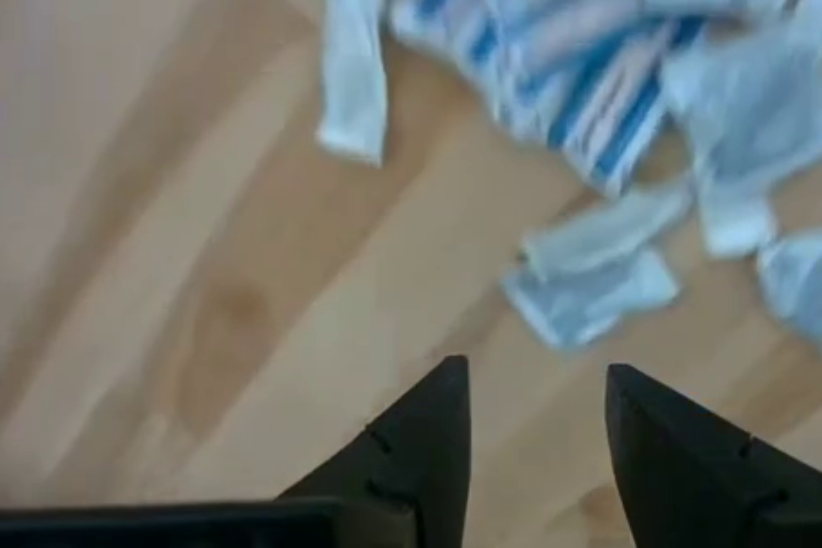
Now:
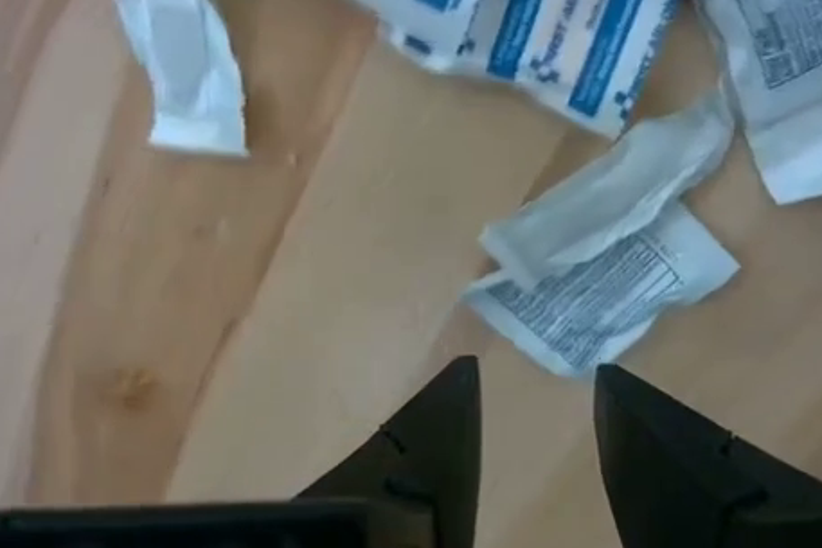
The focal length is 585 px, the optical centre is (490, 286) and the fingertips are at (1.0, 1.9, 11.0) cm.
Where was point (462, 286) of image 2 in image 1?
[499, 271]
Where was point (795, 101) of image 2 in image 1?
[730, 193]
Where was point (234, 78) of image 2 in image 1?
[382, 111]
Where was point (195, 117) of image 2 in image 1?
[350, 129]
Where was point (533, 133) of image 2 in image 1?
[565, 182]
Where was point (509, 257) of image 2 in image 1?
[536, 259]
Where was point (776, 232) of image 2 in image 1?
[707, 272]
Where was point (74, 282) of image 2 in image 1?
[229, 222]
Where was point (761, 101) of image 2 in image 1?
[711, 189]
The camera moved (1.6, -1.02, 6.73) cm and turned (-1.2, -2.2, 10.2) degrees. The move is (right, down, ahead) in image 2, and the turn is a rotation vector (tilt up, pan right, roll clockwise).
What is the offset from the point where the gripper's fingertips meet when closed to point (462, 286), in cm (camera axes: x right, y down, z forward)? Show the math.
Same point in image 1: (499, 271)
Lens distortion: small
With the camera's turn undone = (499, 271) rotated by (1.2, 2.2, -10.2) degrees = (517, 255)
Shift in x = 517 - 462 = 55 px
Pixels from centre = 517 - 490 = 27 px
Depth = (focal length · move right - pixels from centre · move ahead) / shift = (585 · 1.6 - 27 · 6.73) / 55 = (936 - 181.71) / 55 = 754.29 / 55 = 13.7 cm
Right of the camera = (x - centre x) · depth / focal length = (462 - 490) · 13.7 / 585 = -0.7 cm
Down from the camera = (y - centre y) · depth / focal length = (286 - 286) · 13.7 / 585 = 0.0 cm
From the fingertips = (right, down, depth) - fingertips = (-0.7, 0.0, 13.7) - (1.0, 1.9, 11.0) = (-1.7, -1.9, 2.7) cm
Between the fingers? no
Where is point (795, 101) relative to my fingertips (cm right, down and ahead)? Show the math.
Same point in image 1: (730, 193)
Lens distortion: small
With the camera's turn undone = (730, 193) rotated by (1.2, 2.2, -10.2) degrees = (736, 135)
Shift in x = 736 - 795 = -59 px
Pixels from centre = 736 - 490 = 246 px
Depth = (focal length · move right - pixels from centre · move ahead) / shift = (585 · 1.6 - 246 · 6.73) / (-59) = (936 - 1655.58) / (-59) = -719.58 / (-59) = 12.2 cm
Right of the camera = (x - centre x) · depth / focal length = (795 - 490) · 12.2 / 585 = 6.4 cm
Down from the camera = (y - centre y) · depth / focal length = (101 - 286) · 12.2 / 585 = -3.9 cm
From the fingertips = (right, down, depth) - fingertips = (6.4, -3.9, 12.2) - (1.0, 1.9, 11.0) = (5.4, -5.8, 1.2) cm
Between the fingers? no
